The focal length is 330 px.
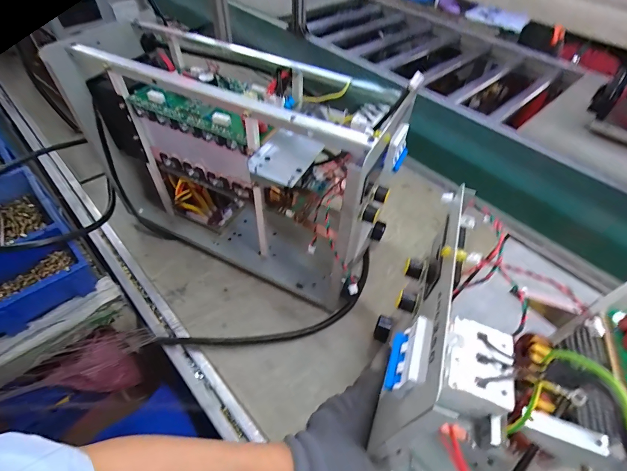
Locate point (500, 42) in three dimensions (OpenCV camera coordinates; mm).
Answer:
(792, -817, 1396)

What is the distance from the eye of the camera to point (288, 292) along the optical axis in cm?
56.3

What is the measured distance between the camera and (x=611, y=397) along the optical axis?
0.603 feet

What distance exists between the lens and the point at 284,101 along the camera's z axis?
46.8 cm

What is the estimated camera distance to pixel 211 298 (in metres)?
0.555

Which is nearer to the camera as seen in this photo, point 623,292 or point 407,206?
point 623,292

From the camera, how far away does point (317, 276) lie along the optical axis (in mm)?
568

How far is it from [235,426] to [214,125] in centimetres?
40.6

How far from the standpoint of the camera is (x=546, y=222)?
930 mm

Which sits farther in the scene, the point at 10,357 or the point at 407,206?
the point at 407,206

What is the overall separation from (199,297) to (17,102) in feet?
2.829

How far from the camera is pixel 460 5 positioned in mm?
1492

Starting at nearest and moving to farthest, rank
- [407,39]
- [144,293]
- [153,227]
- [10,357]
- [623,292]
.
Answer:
[623,292] → [10,357] → [144,293] → [153,227] → [407,39]

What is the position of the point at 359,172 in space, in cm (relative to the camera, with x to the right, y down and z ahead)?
(4.6, -6.1, 32.4)

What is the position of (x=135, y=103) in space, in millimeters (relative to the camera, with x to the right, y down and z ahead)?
(-251, -186, 466)

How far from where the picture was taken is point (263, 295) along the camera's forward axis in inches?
22.10

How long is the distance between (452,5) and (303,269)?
5.160 ft

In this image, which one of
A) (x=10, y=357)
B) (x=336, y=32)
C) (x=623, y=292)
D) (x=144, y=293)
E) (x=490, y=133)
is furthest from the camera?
(x=336, y=32)

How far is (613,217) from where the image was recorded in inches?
33.24

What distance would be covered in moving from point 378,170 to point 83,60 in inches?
18.25

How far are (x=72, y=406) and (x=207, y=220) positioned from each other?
460 mm

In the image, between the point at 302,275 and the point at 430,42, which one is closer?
the point at 302,275

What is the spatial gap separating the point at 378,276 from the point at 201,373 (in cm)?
33.5
